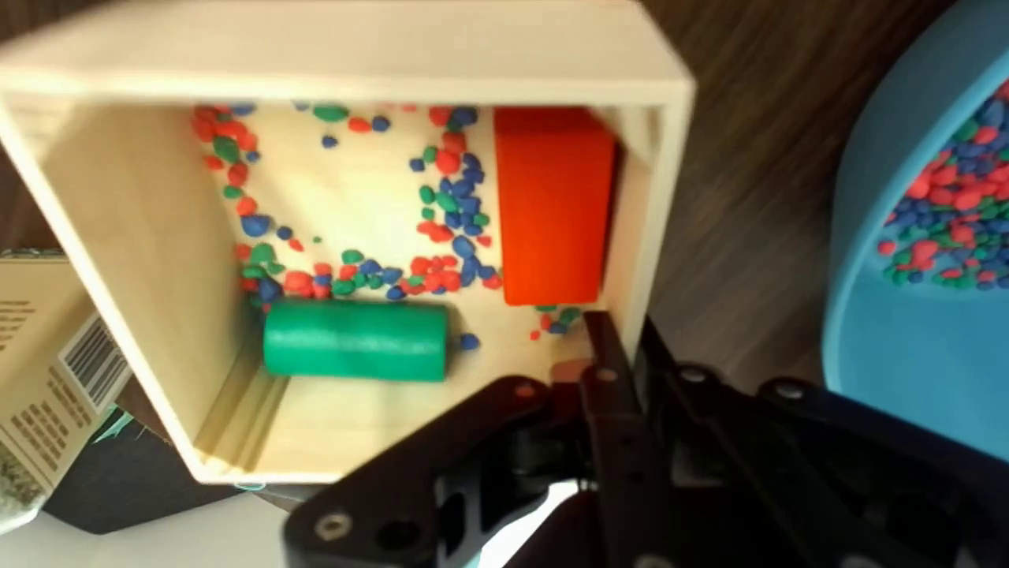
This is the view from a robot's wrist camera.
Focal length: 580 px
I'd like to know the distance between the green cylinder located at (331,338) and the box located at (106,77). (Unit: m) 0.11 m
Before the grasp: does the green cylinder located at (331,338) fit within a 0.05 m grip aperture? yep
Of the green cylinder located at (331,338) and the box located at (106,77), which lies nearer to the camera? the box
